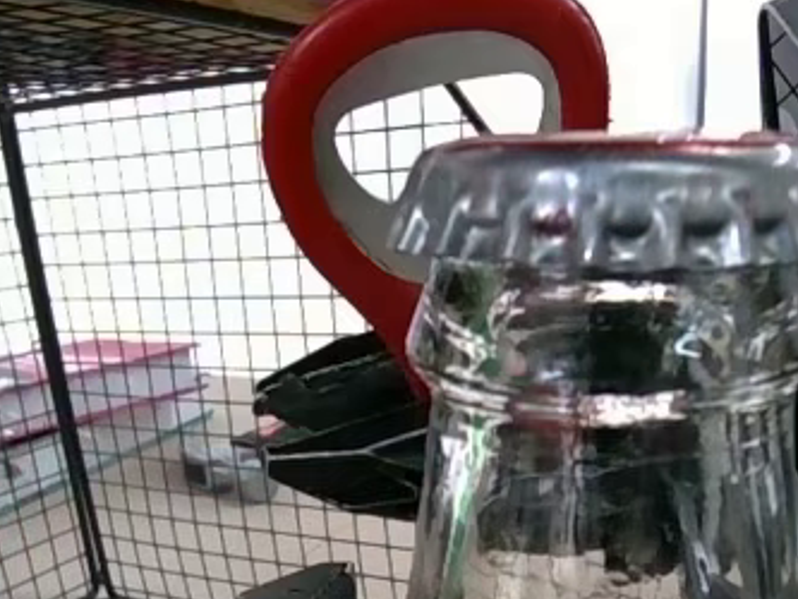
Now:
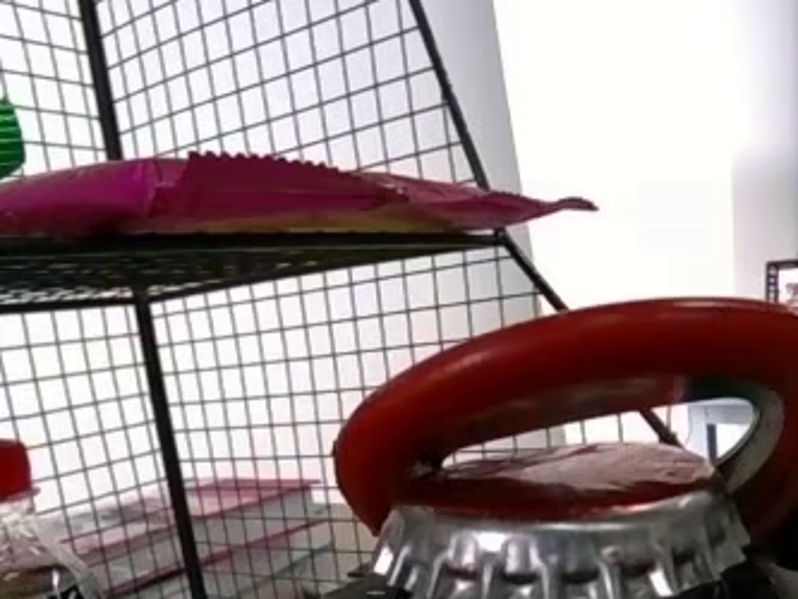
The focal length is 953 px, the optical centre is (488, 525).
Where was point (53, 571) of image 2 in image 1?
out of view
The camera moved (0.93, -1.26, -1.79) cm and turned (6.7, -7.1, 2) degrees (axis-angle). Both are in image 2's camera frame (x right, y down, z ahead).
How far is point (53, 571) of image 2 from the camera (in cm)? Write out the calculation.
Same point in image 1: out of view, so can't triangulate
Estimated depth ~ 30.5 cm
